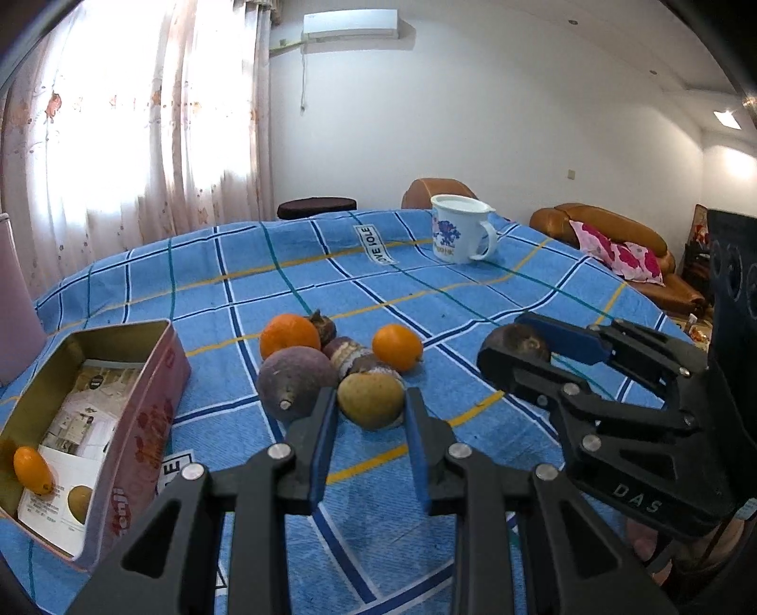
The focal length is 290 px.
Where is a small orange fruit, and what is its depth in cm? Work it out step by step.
Location: (398, 347)
Edges: (376, 332), (420, 360)
Span in pixels = √((420 − 376)² + (360 − 332)²) = 52 px
Physical span ≈ 3.9 cm
Depth = focal length × physical span / span in pixels = 290 × 3.9 / 52 = 21.8 cm
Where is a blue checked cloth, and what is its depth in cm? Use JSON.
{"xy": [369, 551], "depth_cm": 10.5}
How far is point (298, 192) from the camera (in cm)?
234.3
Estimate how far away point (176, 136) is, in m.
0.995
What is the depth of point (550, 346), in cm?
14.0
